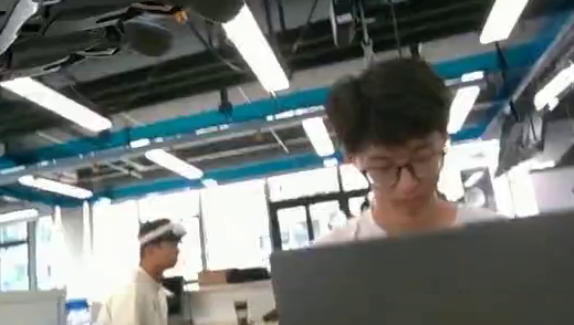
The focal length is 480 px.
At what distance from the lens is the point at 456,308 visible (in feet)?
1.104

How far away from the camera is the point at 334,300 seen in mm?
347

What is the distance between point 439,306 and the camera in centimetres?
33.8

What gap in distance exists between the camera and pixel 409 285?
1.126 feet

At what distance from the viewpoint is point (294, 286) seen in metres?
0.350

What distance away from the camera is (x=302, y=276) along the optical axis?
0.351 meters

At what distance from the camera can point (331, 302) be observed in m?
0.347
